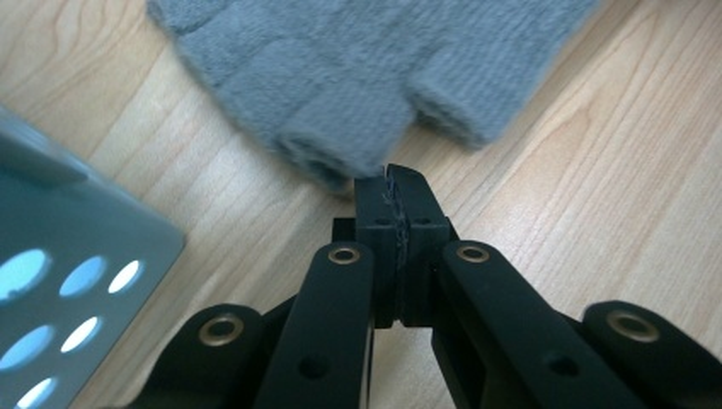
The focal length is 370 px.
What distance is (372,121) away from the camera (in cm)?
10.4

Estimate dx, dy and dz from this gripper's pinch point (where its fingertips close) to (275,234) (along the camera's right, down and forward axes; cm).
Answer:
(-3.6, 0.7, 0.0)

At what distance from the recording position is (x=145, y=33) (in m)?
0.126

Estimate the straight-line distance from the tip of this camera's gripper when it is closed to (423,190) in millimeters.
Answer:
20

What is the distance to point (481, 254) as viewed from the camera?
0.075m

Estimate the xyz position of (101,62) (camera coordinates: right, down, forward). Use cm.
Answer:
(-8.7, -4.8, 12.3)

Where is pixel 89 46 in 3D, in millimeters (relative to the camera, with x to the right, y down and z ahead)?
(-92, -53, 124)

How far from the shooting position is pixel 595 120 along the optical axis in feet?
0.414

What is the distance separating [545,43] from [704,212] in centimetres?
7.6

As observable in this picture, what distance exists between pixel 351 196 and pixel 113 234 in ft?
0.200

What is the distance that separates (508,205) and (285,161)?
7.2 cm

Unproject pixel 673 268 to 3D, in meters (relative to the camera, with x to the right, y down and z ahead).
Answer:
(0.098, 0.020, 0.116)

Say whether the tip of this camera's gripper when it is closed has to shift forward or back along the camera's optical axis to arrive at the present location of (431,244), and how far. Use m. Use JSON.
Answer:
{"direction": "back", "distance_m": 0.031}

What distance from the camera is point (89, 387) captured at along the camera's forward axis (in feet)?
0.326

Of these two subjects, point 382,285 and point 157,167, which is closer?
point 382,285

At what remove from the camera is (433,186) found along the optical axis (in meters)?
0.118

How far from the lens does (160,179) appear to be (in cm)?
11.4

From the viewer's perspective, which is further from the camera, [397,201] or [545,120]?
[545,120]

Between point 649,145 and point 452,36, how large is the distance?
7.7cm

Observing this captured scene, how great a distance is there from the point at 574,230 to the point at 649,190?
0.102 feet

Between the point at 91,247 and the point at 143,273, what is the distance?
0.027 meters

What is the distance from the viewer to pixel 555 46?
12.9cm

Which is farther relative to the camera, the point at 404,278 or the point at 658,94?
the point at 658,94

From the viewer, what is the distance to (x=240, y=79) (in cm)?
11.8

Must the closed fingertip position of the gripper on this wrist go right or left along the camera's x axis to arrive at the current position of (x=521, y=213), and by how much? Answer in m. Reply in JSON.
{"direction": "right", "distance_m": 0.041}
